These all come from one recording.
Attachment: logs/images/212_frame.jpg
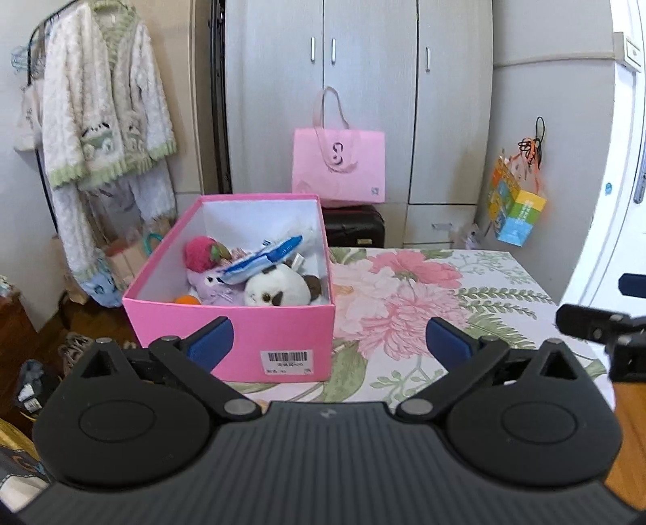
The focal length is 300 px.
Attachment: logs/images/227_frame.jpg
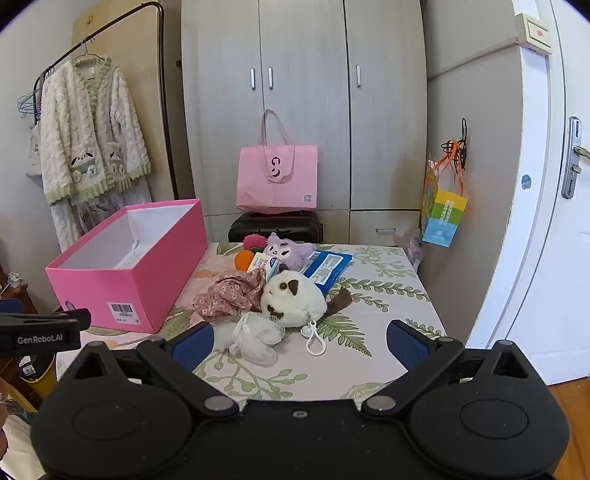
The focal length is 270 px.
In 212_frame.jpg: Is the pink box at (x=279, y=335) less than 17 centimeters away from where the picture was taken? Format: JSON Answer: {"result": false}
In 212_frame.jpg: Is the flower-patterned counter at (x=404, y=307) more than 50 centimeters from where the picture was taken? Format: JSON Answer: {"result": false}
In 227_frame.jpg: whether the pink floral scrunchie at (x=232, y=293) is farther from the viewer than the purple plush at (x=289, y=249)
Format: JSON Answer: {"result": false}
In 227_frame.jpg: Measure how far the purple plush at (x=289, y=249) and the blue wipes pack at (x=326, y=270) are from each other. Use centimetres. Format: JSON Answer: {"result_cm": 7.0}
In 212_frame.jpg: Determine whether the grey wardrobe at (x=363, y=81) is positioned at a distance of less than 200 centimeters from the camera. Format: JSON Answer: {"result": true}
